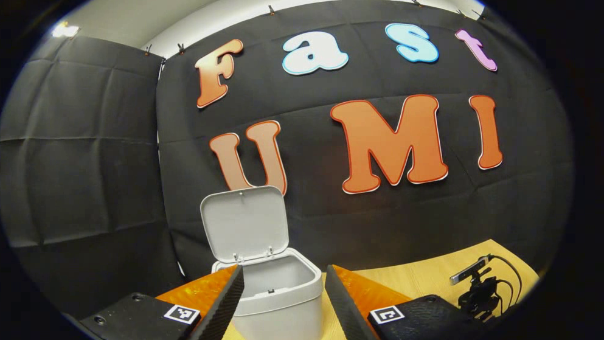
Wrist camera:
Prompt: From this vantage point, how far off is the bin @ (x=277, y=305)? I need it in centimeters. Roughly is fine. Digits only.
Response: 29

Prompt: How far is it from point (x=352, y=293) over to point (x=438, y=189)? I need it in centimeters. Roughly is fine. Digits only.
Response: 65

Prompt: Looking at this photo, what's the depth of point (x=352, y=286)? I need it in centimeters. Roughly is fine. Digits only.
Response: 10

Prompt: Camera distance of point (x=438, y=189)? I need it in centimeters. Roughly is fine. Digits only.
Response: 56

